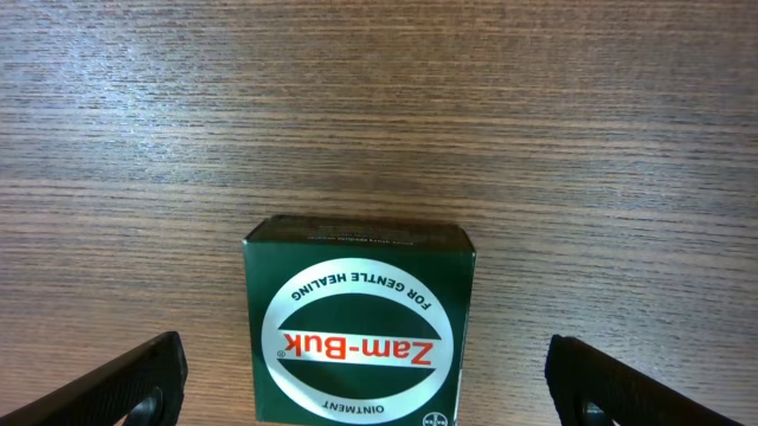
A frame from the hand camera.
Q: Compute the x-y correction (gripper frame, no approach) needed to point the gripper at the dark green box @ (359, 283). Use centimetres. Tell me briefly.
A: Move 0.4 cm to the left and 0.9 cm up.
Q: In gripper-forward terms, how far away is the dark green box @ (359, 283) from the tips? Use centimetres. Tell me briefly.
A: Still 1.7 cm.
